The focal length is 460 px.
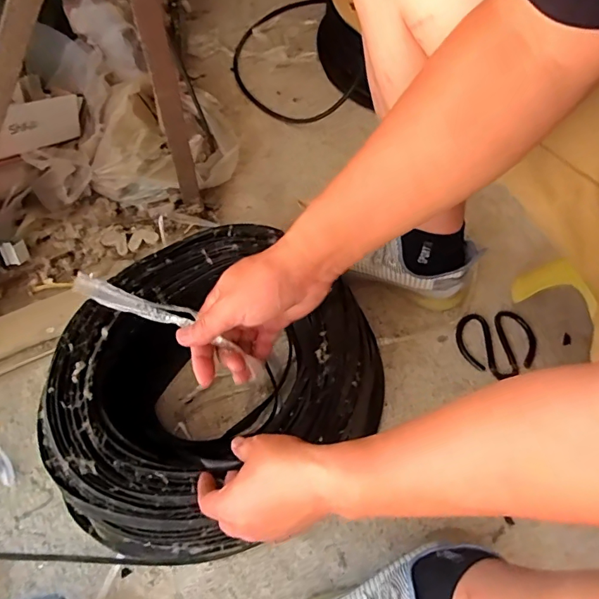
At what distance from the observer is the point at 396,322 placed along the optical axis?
2.383ft

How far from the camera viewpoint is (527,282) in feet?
2.369

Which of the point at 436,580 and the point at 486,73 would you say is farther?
the point at 436,580

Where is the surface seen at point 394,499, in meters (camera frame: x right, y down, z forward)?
(0.071, 0.149, 0.341)

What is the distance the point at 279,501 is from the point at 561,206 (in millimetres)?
370

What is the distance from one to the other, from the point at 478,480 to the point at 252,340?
0.255 metres

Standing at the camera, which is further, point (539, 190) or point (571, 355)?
point (571, 355)

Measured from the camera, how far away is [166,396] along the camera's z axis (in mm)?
655

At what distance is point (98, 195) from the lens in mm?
789

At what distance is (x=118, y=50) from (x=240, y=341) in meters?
0.671

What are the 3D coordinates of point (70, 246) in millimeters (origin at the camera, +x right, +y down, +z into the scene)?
(-372, -86, 742)

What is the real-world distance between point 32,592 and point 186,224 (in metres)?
0.548

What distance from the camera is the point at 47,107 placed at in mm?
736

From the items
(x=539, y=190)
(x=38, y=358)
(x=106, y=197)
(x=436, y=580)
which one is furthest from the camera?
(x=106, y=197)

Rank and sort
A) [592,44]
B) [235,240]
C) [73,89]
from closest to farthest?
1. [592,44]
2. [235,240]
3. [73,89]

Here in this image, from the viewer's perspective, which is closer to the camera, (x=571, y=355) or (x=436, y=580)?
(x=436, y=580)

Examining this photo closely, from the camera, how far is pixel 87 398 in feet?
1.670

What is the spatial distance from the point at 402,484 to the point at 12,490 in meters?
0.542

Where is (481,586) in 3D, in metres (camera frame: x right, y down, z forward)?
(0.162, 0.255, 0.407)

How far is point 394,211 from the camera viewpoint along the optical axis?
0.372 metres

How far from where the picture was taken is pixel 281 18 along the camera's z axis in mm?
1042

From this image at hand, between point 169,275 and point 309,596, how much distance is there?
439mm

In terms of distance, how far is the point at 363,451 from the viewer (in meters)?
0.356
